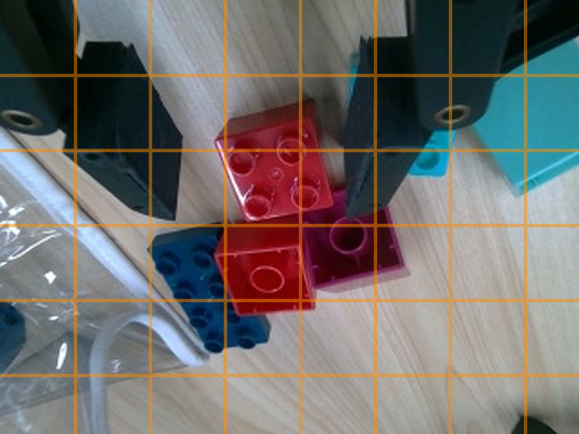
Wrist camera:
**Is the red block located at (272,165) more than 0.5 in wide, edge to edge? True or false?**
true

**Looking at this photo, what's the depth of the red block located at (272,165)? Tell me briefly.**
4.9 in, roughly.

